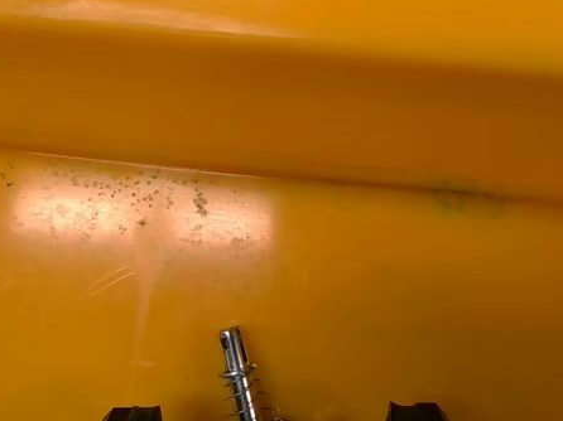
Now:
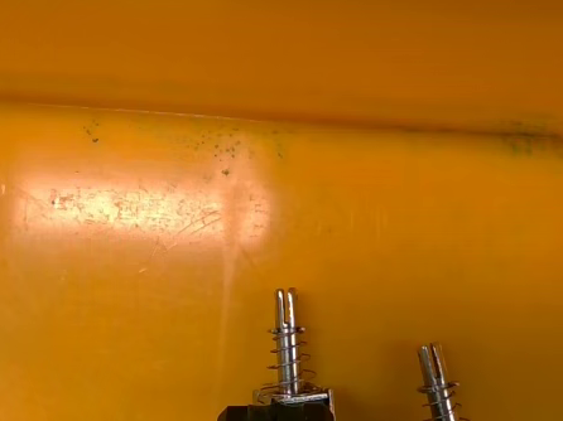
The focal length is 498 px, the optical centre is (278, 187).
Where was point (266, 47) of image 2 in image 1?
[158, 112]
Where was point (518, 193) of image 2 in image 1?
[447, 253]
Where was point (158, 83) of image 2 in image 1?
[63, 134]
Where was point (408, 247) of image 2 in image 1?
[328, 309]
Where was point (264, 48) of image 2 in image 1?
[156, 113]
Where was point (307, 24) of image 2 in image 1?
[190, 96]
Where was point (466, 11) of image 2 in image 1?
[354, 94]
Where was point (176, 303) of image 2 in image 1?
[84, 361]
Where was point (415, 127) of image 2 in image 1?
[342, 181]
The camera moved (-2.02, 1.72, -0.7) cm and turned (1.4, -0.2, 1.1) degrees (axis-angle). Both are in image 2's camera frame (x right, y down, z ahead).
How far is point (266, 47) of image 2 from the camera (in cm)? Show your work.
Match in image 1: (158, 112)
Lens distortion: small
With the camera's turn undone = (158, 112) rotated by (-1.4, 0.2, -1.1) degrees = (159, 127)
Shift in x = 159 − 266 = -107 px
Pixels from centre = 159 − 278 = -119 px
Depth = (focal length × move right − pixels from centre × move ahead) / shift = (498 × (-2.02) − (-119) × (-0.7)) / (-107) = (-1005.96 − 83.3) / (-107) = -1089.26 / (-107) = 10.2 cm
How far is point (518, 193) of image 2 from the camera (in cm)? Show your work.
Match in image 1: (447, 253)
Lens distortion: small
With the camera's turn undone = (447, 253) rotated by (-1.4, 0.2, -1.1) degrees = (451, 262)
Shift in y = 262 − 193 = 69 px
Pixels from centre = 262 − 187 = 75 px
Depth = (focal length × move down − pixels from centre × move ahead) / shift = (498 × 1.72 − 75 × (-0.7)) / 69 = (856.56 − (-52.5)) / 69 = 909.06 / 69 = 13.2 cm
